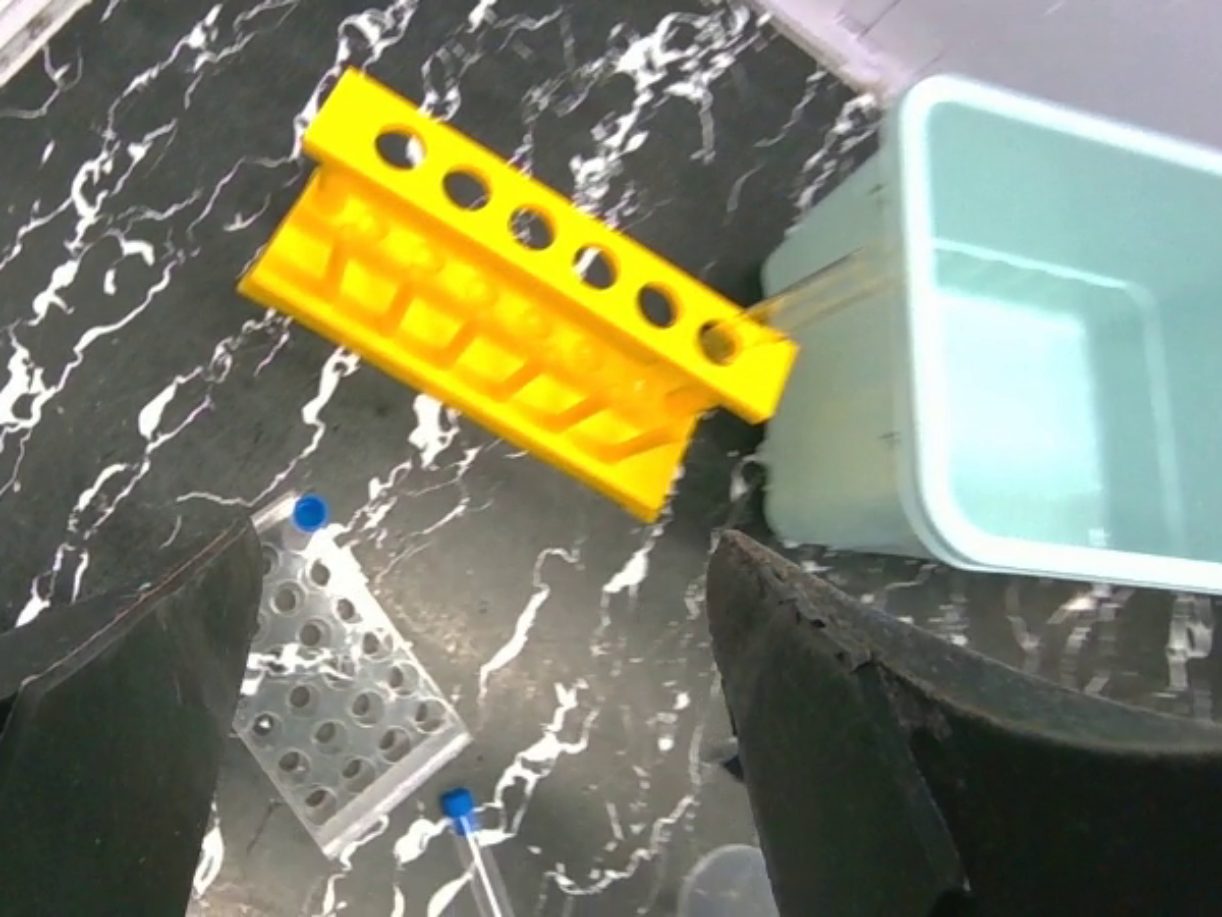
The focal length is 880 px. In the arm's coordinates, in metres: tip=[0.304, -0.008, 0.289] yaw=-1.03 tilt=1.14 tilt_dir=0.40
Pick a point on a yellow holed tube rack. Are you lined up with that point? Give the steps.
Yellow holed tube rack: pixel (520, 316)
Going straight down, the gripper lands at: (306, 610)
Gap right in the image ≈ 0.092 m
Gap up in the image ≈ 0.141 m
Image right, in the arm's axes = (cos(yaw), sin(yaw)) = (cos(-1.03), sin(-1.03)) = (0.515, -0.857)
Image up, in the arm's axes = (-sin(yaw), cos(yaw)) = (0.857, 0.515)
Move = gap right × image right + gap up × image up = 0.092 × (0.515, -0.857) + 0.141 × (0.857, 0.515) = (0.168, -0.006) m
Target = tip + move = (0.304, -0.008) + (0.168, -0.006) = (0.472, -0.014) m
Length of the move = √(0.168² + (-0.006)²) = 0.168 m
Lined up (within 0.02 m)? 0.168 ≥ 0.02, so no
